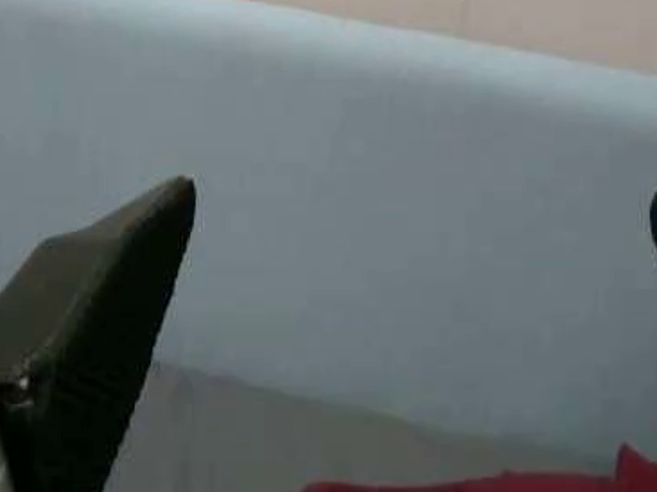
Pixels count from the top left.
The camera is separated from the surface at (315, 282) by 26 inches.
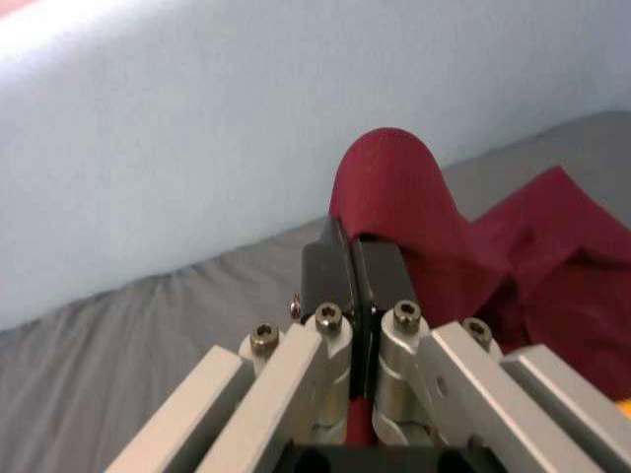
The camera is separated from the red cloth @ (394, 208) by 5 inches.
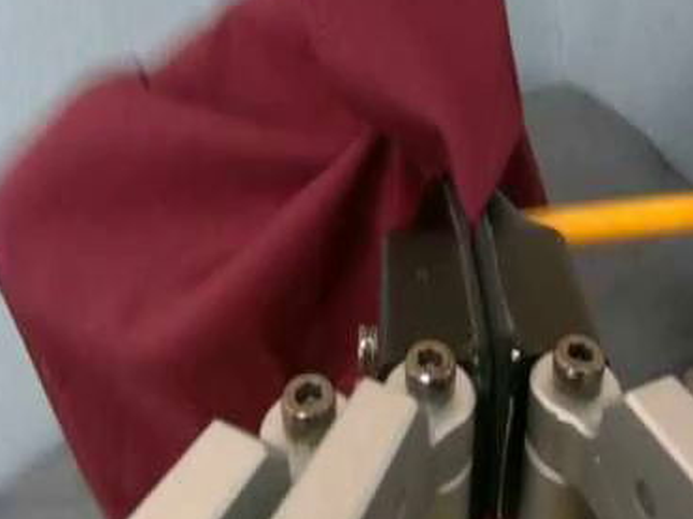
The camera is separated from the surface at (430, 170) by 5 inches.
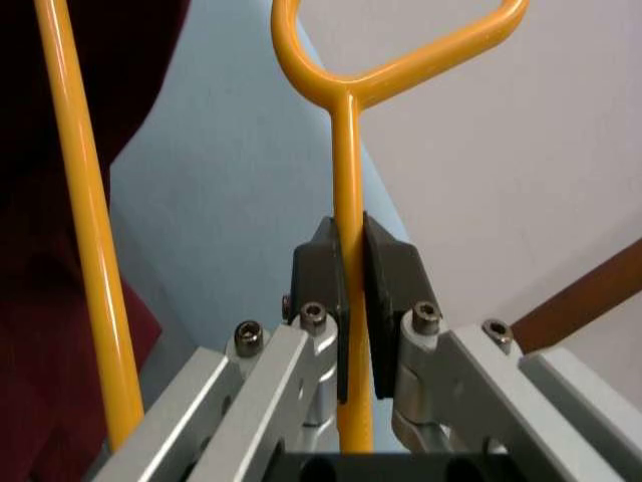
The camera is separated from the surface at (365, 231) by 5 inches.
